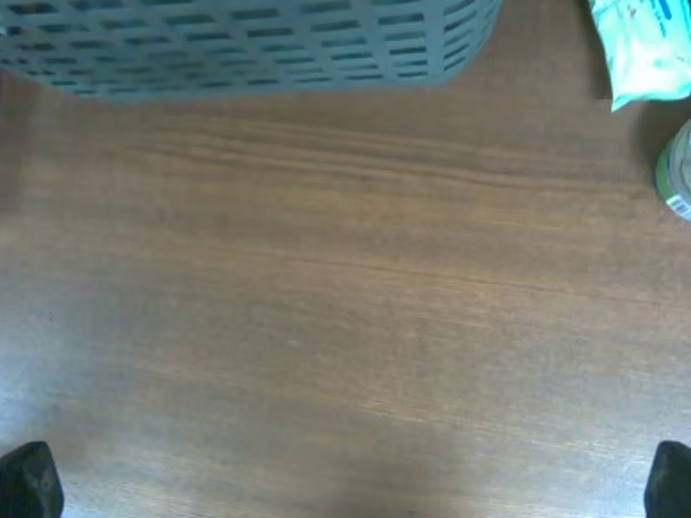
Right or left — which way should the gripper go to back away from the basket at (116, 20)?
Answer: Right.
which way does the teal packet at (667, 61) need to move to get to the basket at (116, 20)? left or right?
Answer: Left.
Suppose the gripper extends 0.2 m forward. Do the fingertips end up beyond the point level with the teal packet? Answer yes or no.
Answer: No.
